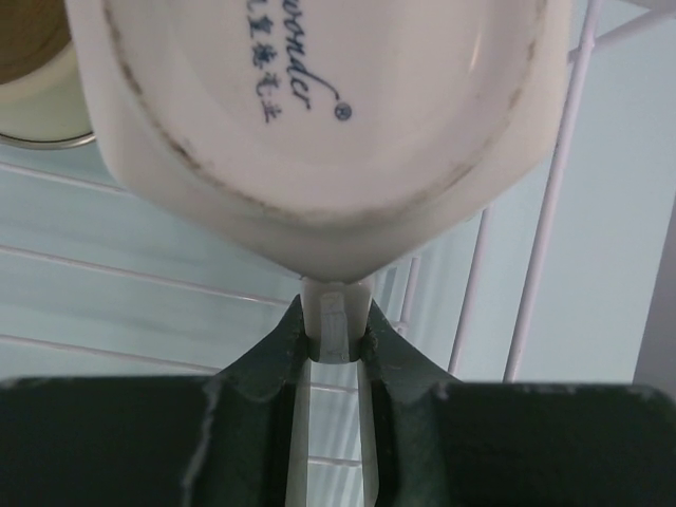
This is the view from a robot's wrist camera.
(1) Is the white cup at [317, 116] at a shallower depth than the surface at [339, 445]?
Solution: yes
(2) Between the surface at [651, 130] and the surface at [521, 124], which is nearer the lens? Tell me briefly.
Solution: Looks like the surface at [521, 124].
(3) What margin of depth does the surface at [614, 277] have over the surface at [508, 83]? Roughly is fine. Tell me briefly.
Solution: It's 5 in deeper.
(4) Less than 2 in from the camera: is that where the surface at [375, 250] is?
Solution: no
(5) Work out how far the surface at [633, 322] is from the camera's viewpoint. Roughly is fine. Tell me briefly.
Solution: The surface at [633, 322] sits about 8 in away.
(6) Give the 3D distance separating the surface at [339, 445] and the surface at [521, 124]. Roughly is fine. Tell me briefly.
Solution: I get 6 in.
